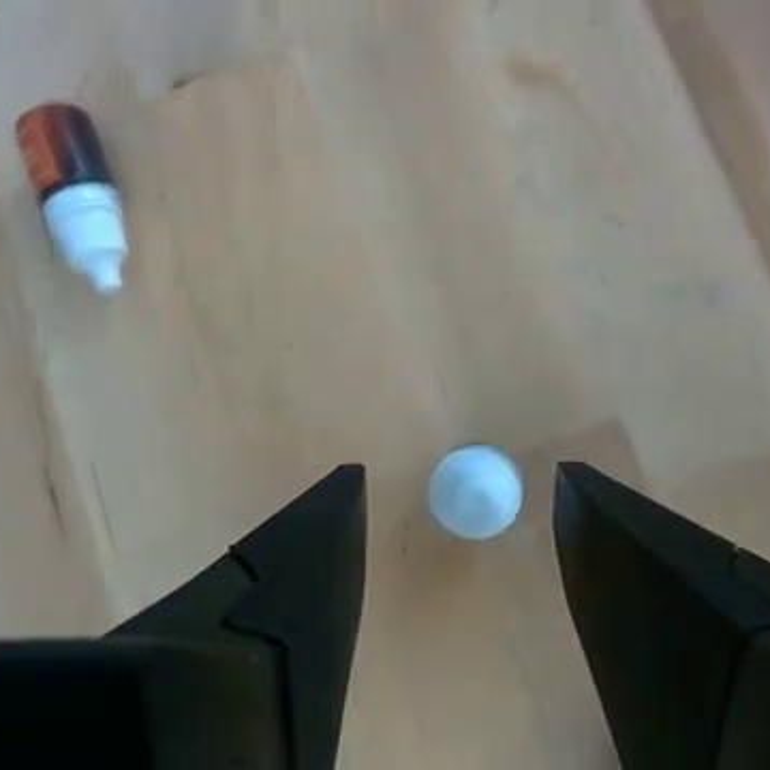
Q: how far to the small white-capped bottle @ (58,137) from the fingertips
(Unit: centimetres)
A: approx. 14.0 centimeters
